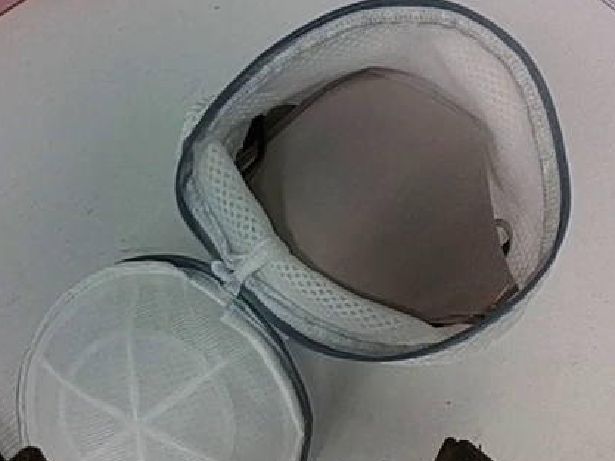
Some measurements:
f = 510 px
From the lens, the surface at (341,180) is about 0.235 m away.
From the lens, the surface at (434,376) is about 0.280 m away.
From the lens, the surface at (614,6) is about 0.503 m away.
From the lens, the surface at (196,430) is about 0.215 m away.
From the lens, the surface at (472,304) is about 0.206 m away.
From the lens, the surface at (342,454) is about 0.256 m away.
